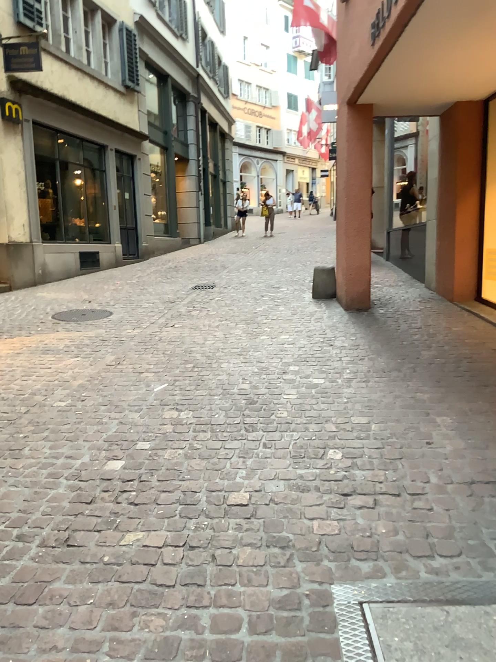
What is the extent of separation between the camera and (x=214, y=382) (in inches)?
156

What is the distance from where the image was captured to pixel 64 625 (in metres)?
1.73

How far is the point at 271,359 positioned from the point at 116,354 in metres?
1.36

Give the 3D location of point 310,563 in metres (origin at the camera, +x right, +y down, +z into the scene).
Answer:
(0.23, 0.86, 1.97)

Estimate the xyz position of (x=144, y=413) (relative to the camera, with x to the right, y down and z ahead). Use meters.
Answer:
(-0.64, 0.57, 3.45)

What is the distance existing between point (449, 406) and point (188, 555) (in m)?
1.95

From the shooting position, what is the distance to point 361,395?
11.7 feet

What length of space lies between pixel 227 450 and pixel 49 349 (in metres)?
2.71

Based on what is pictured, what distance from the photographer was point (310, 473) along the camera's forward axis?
2.61 meters

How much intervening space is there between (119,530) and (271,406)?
1.47 metres

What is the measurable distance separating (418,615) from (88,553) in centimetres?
120

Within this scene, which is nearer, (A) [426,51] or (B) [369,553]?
(B) [369,553]

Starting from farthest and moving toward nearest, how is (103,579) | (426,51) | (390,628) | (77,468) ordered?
(426,51), (77,468), (103,579), (390,628)

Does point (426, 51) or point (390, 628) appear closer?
point (390, 628)

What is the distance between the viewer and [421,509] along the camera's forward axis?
2.28 meters

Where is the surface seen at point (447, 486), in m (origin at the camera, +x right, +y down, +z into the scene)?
(0.88, 0.72, 2.43)

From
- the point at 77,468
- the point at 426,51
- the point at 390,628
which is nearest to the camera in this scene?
the point at 390,628

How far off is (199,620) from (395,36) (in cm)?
390

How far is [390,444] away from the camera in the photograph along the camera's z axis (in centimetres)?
285

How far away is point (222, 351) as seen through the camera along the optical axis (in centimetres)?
473

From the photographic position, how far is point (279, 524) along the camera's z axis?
221 centimetres

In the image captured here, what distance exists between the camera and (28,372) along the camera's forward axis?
4.38 meters
